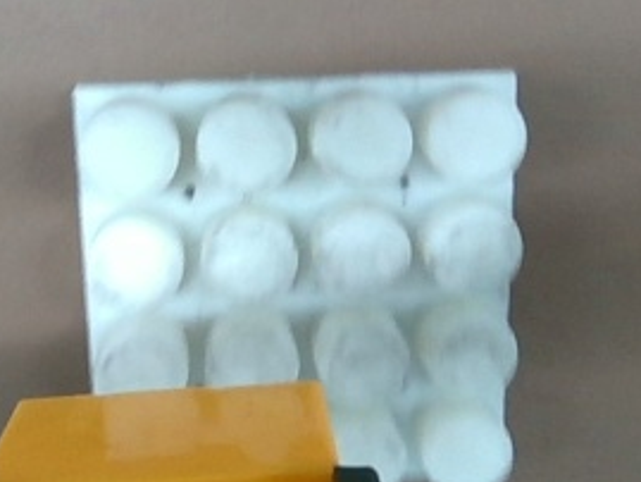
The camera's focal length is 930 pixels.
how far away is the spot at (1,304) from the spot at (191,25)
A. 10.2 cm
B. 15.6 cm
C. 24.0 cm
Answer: A.
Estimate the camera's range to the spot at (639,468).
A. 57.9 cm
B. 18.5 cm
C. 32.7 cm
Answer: C.
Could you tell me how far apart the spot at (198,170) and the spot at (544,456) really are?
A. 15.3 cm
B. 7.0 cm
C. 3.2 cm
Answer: A.
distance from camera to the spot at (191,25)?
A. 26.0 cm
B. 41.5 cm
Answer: A.
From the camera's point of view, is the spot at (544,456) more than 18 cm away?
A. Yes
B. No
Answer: A.
